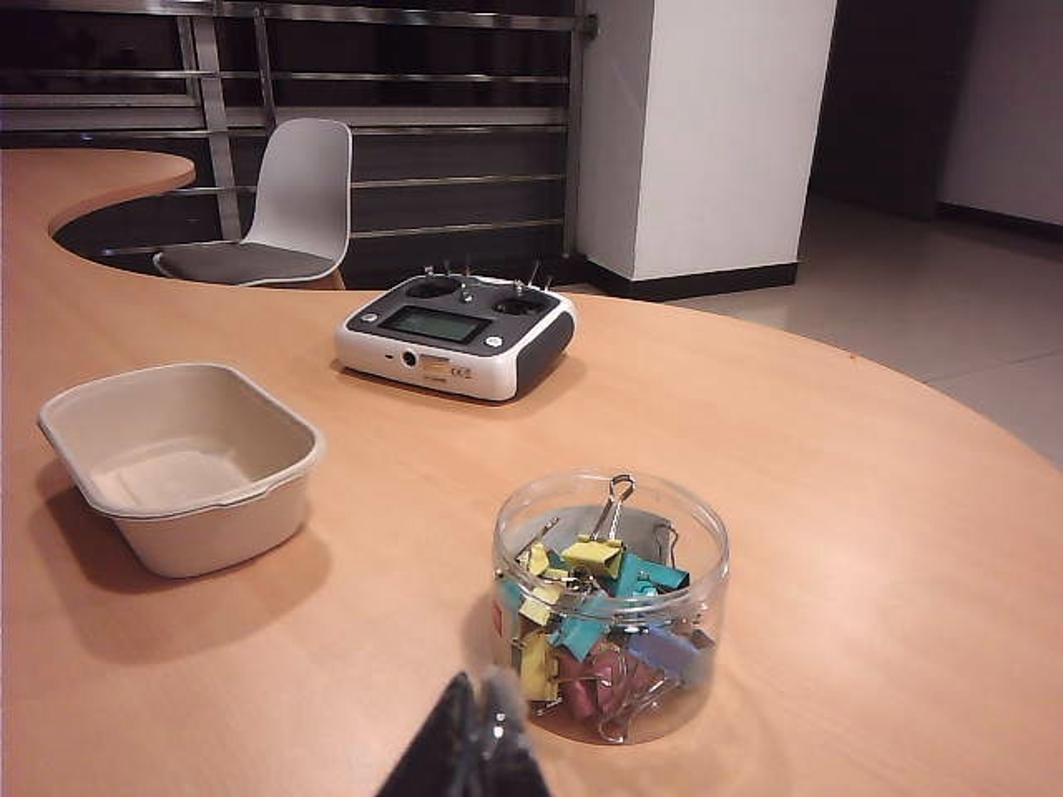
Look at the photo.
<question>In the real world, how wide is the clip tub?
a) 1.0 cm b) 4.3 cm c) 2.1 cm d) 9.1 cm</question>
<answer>d)</answer>
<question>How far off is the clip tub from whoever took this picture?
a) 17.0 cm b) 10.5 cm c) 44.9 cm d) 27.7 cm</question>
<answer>d)</answer>
